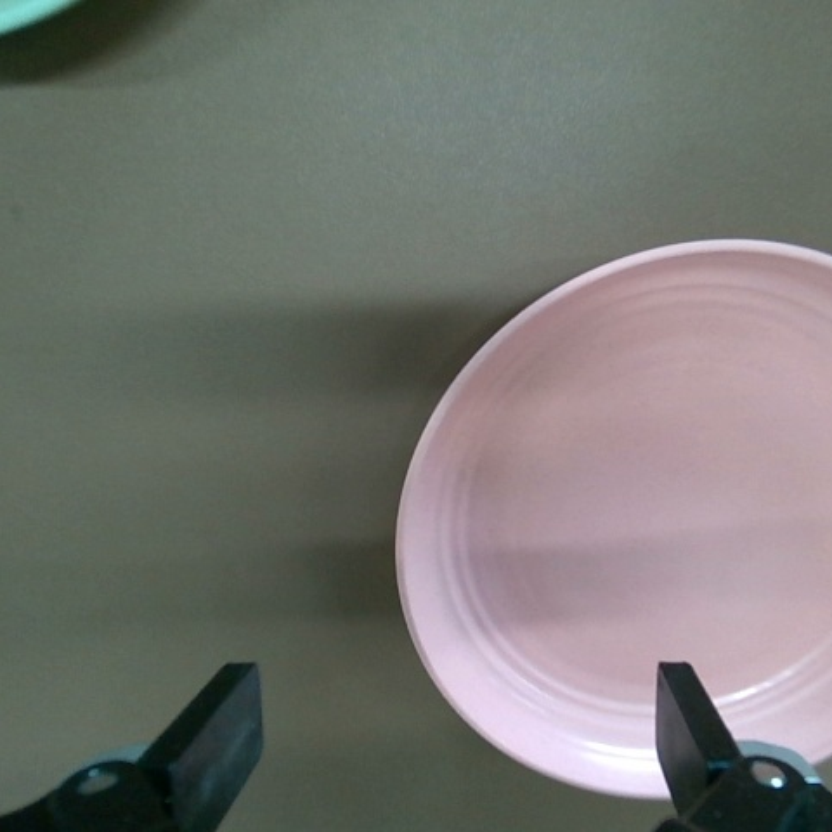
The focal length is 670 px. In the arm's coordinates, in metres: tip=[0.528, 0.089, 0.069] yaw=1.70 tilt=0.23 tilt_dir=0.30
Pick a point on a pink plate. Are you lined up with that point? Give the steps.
Pink plate: at (706, 512)
Going straight down, the gripper lands at: (464, 543)
Error right in the picture ~ 0.085 m
Error up in the picture ~ 0.005 m
Picture right, in the arm's axes = (cos(yaw), sin(yaw)) = (cos(1.70), sin(1.70)) = (-0.129, 0.992)
Picture up, in the arm's axes = (-sin(yaw), cos(yaw)) = (-0.992, -0.129)
Move = error right * picture right + error up * picture up = 0.085 * (-0.129, 0.992) + 0.005 * (-0.992, -0.129) = (-0.016, 0.084) m
Goal = tip + move = (0.528, 0.089) + (-0.016, 0.084) = (0.512, 0.173) m
Distance to move = sqrt((-0.016)**2 + 0.084**2) = 0.086 m
Lined up (within 0.02 m)? 0.086 >= 0.02, so no
